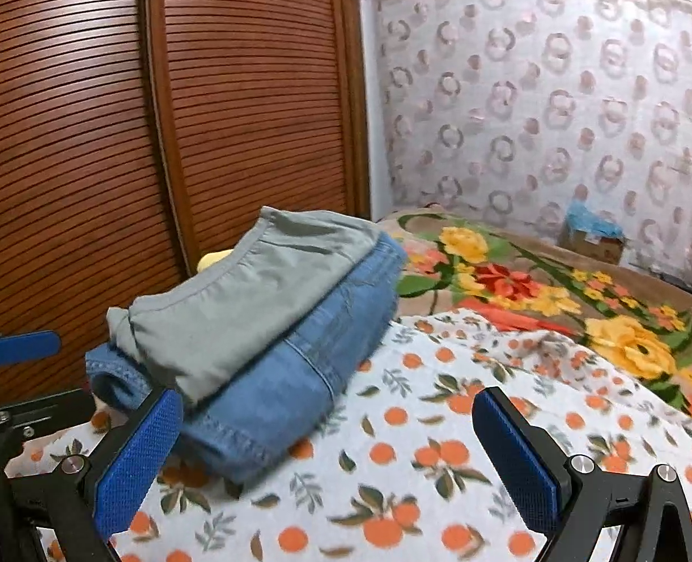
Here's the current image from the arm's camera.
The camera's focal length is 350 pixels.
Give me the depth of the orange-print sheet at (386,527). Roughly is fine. 20cm
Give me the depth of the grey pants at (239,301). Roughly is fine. 30cm
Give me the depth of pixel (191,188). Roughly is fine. 87cm
